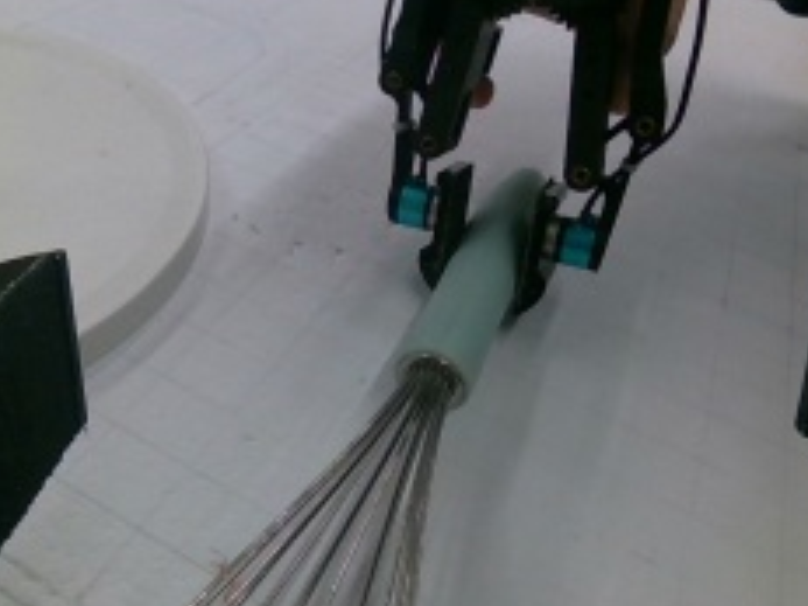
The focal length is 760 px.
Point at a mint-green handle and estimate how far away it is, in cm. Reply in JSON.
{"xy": [452, 327], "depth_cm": 21.1}
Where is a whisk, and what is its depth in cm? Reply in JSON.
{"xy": [309, 600], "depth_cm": 16.7}
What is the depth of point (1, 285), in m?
0.079
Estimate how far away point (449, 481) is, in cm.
19.8
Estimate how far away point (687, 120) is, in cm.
39.3
